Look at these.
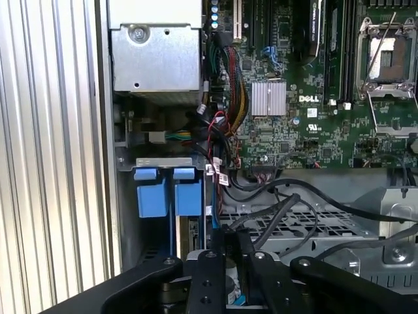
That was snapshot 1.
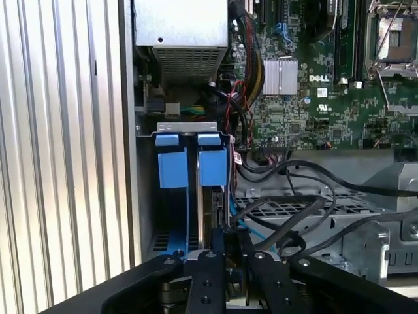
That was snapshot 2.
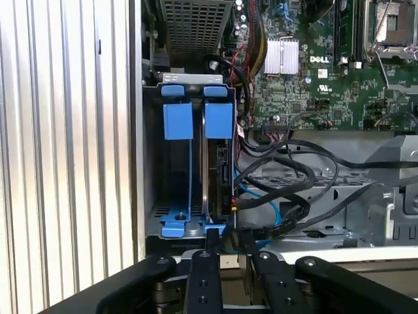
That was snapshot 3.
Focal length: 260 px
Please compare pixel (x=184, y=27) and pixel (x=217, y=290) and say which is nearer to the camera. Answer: Pixel (x=217, y=290)
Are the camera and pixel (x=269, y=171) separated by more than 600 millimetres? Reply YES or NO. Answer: NO
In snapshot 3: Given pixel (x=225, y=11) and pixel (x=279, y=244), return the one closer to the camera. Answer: Pixel (x=225, y=11)
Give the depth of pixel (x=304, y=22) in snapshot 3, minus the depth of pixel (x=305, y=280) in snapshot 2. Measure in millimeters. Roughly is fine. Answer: 239 millimetres
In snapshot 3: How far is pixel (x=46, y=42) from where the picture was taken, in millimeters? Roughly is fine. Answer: 324 millimetres
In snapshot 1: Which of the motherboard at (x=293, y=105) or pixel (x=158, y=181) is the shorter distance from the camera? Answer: Pixel (x=158, y=181)
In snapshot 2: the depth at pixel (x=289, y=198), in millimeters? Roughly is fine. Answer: 331 millimetres
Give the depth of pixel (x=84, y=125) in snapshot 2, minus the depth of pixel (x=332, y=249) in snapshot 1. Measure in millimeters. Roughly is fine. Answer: 77 millimetres
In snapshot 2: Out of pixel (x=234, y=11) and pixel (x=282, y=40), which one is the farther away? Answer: Pixel (x=282, y=40)
